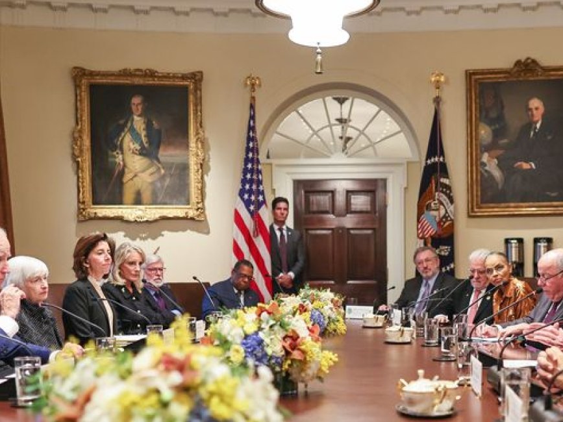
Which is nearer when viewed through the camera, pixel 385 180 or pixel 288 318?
pixel 288 318

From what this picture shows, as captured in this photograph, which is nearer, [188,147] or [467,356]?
[467,356]

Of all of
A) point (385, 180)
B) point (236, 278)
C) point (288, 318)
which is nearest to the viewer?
point (288, 318)

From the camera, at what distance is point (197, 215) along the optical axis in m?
8.34

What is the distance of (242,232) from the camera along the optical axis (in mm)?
8145

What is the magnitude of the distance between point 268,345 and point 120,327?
326 cm

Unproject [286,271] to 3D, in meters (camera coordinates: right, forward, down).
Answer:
(0.04, 8.20, 0.58)

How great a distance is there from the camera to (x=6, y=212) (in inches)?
310

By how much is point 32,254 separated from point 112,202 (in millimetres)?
919

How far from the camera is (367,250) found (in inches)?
381

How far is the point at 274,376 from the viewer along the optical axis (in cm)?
254

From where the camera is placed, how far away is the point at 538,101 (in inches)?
320

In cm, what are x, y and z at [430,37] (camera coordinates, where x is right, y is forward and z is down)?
(146, 834, -169)

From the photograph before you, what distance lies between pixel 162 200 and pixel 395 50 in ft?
8.87

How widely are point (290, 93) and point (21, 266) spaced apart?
4687mm

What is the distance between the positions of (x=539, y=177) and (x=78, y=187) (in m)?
4.42

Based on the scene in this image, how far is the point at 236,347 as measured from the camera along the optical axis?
232 centimetres

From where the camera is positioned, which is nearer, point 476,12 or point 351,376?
point 351,376

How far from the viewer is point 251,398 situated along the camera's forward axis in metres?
1.31

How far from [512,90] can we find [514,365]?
18.2 feet

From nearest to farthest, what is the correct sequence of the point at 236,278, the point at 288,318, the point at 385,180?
the point at 288,318
the point at 236,278
the point at 385,180

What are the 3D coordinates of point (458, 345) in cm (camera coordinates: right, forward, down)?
(66, 317, 50)

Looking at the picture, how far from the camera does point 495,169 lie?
8.19 metres
